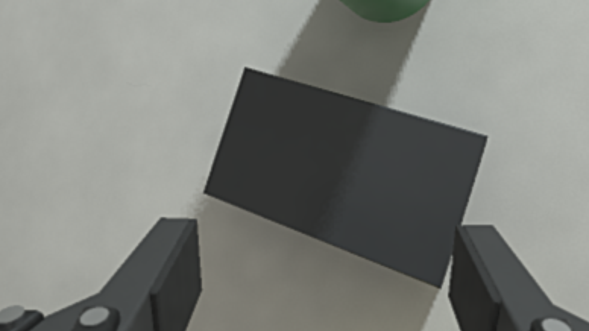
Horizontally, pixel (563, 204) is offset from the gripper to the right.
